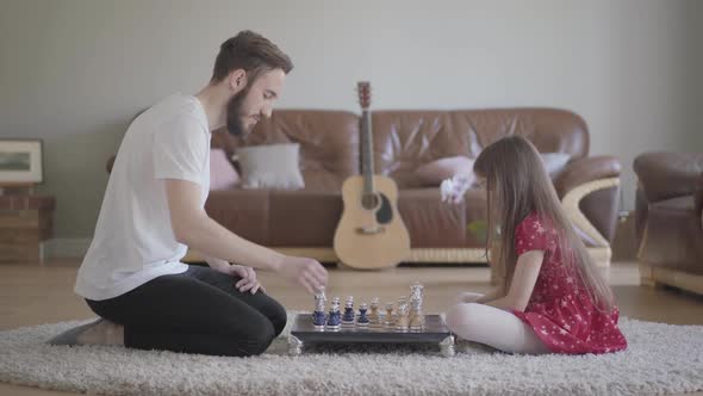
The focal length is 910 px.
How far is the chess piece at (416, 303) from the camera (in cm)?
238.9
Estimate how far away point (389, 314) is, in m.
2.42
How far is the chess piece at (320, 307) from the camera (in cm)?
238.7
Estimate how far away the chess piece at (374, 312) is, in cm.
246.8
